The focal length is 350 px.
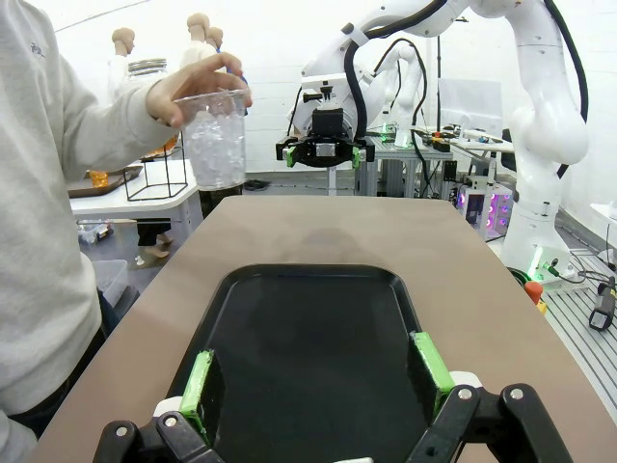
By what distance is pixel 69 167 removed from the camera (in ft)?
1.438

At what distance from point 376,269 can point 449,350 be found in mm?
180

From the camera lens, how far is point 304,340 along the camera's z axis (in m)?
0.399

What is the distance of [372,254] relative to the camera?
0.603m

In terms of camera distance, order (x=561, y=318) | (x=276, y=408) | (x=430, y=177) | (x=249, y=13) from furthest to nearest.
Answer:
(x=249, y=13) > (x=430, y=177) > (x=561, y=318) > (x=276, y=408)

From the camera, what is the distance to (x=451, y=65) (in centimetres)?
376.8

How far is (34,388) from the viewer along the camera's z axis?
0.314m

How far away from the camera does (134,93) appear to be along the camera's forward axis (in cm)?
40.2

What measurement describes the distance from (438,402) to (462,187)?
2.747m

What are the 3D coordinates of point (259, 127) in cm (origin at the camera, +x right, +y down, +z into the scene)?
(-70.4, -152.2, 411.1)

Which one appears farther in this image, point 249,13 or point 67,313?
point 249,13

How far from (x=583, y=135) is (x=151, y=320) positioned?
32.16 inches

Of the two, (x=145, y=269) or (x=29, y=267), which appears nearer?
(x=29, y=267)

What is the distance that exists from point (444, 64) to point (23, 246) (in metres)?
4.629

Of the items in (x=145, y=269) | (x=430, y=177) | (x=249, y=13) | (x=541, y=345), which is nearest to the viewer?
(x=541, y=345)

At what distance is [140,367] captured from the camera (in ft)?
1.138

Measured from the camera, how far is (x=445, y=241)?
2.151ft

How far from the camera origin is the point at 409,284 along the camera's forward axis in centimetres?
51.5

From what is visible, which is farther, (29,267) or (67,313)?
(67,313)

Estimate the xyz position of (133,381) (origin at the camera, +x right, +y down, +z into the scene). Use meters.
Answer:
(-0.200, 0.144, 0.326)

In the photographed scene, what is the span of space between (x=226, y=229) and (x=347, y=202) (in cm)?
30.9

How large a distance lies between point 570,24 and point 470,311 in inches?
144.65

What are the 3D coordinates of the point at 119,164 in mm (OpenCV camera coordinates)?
(-297, -129, 455)
